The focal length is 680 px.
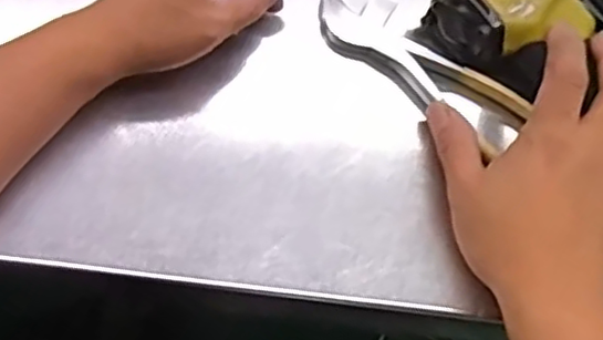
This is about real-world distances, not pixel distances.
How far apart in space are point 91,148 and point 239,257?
0.375ft

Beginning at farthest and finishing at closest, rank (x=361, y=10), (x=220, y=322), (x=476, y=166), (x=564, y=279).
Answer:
(x=220, y=322)
(x=361, y=10)
(x=476, y=166)
(x=564, y=279)

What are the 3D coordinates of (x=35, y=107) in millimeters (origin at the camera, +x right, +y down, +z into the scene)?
(-148, -34, 362)

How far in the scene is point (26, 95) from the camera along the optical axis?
1.169 ft

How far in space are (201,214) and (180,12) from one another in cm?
12.2

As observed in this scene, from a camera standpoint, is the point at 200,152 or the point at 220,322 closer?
the point at 200,152

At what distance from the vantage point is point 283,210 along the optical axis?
0.43m

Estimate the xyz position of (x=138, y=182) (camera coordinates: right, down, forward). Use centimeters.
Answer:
(-10.0, 0.8, 41.4)

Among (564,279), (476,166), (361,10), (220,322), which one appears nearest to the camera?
(564,279)

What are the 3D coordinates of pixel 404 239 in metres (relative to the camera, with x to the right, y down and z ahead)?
(0.058, 0.041, 0.439)

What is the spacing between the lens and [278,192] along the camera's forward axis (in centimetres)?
43.6

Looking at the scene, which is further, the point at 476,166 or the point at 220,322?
the point at 220,322

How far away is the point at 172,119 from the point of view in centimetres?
43.7

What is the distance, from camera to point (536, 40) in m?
0.46

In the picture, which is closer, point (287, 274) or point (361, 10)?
point (287, 274)

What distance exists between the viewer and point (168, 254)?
0.40 m

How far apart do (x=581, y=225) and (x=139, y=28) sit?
25.9cm

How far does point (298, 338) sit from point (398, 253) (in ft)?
2.12

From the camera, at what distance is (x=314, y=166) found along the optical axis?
45.6cm

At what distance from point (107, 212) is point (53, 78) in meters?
0.09

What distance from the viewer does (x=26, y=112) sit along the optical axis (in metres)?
0.36

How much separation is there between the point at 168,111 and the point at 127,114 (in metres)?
0.03

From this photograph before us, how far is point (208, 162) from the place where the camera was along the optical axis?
0.43 meters
